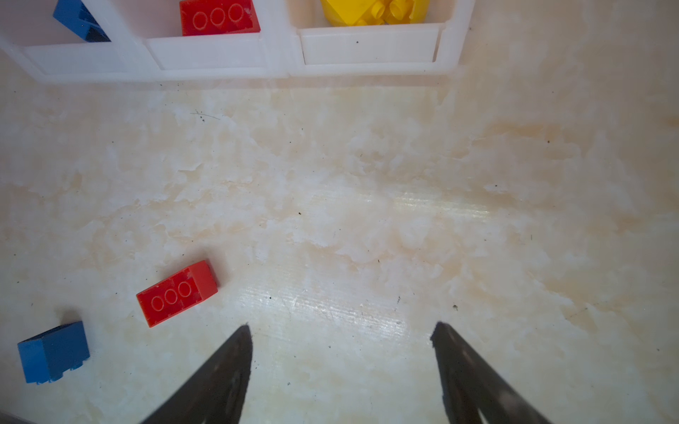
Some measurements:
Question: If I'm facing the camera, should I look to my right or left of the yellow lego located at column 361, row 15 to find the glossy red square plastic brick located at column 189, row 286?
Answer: right

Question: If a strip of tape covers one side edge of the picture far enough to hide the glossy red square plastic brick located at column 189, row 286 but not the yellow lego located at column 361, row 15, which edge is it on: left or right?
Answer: left

